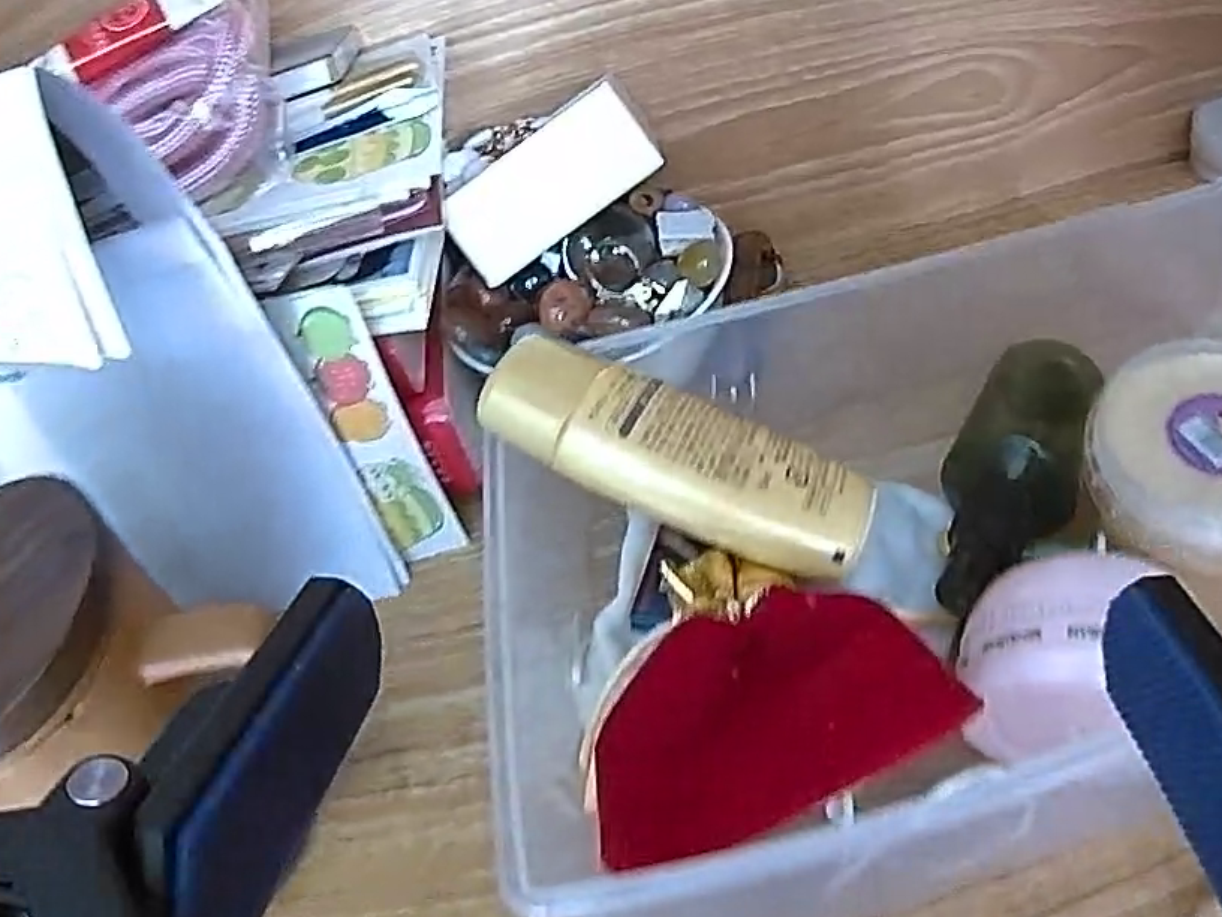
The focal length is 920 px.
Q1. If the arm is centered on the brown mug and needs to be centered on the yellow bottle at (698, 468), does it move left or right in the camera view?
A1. Right

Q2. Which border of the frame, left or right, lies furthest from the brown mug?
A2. Right

